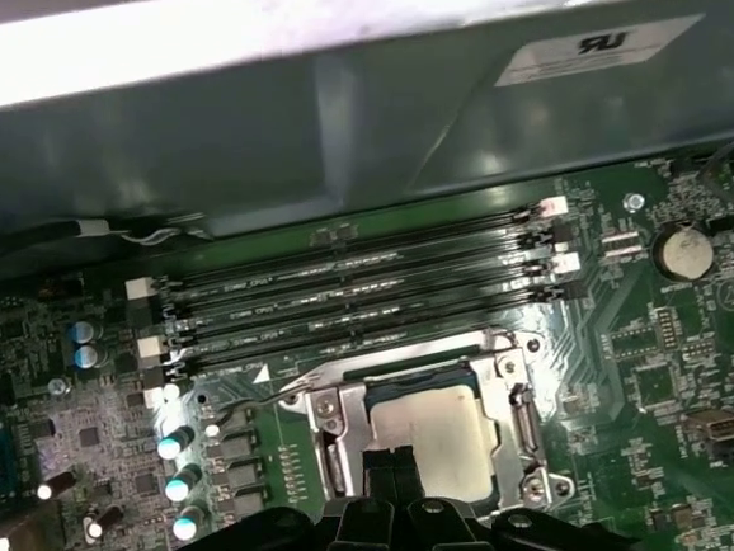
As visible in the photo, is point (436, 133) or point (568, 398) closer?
point (436, 133)

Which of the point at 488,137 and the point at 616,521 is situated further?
the point at 616,521

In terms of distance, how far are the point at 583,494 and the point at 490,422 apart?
49 millimetres

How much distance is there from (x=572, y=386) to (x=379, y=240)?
9.3 cm

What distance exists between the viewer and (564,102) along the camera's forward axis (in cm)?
11.0

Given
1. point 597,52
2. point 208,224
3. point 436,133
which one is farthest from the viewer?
point 208,224

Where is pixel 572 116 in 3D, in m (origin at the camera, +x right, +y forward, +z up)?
(0.050, 0.123, 0.039)

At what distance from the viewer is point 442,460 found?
0.183 m

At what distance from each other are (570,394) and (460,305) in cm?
5.6

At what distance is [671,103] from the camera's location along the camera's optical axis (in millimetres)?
128

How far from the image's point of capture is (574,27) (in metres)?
0.075

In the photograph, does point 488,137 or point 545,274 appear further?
point 545,274

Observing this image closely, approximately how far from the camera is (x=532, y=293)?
7.56 inches

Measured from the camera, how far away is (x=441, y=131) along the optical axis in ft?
0.383

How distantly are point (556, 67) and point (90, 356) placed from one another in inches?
6.69

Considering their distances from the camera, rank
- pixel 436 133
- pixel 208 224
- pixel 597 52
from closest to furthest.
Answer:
pixel 597 52 → pixel 436 133 → pixel 208 224

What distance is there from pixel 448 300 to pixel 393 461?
69 mm

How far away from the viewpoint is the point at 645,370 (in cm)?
19.7

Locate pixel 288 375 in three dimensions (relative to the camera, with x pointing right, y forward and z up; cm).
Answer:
(-2.9, 18.8, -3.7)

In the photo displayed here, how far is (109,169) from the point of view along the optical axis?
0.340ft

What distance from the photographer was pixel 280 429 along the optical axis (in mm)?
187

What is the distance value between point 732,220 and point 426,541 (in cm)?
17.6

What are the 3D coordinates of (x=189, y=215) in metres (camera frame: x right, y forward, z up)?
(-0.057, 0.160, 0.019)
